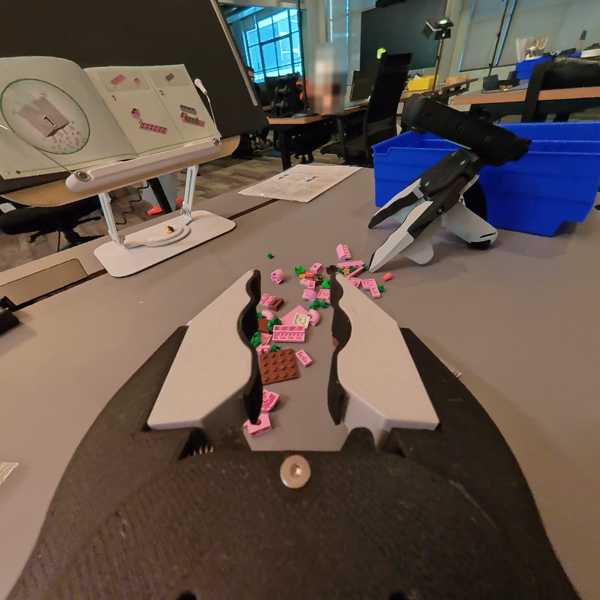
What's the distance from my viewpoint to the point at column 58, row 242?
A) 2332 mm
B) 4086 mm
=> A
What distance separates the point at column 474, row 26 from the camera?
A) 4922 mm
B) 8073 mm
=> A
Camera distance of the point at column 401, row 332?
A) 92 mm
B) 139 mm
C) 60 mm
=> A
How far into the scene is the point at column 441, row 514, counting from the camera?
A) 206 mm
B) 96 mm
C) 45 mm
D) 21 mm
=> C
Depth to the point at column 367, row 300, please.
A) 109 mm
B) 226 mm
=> A
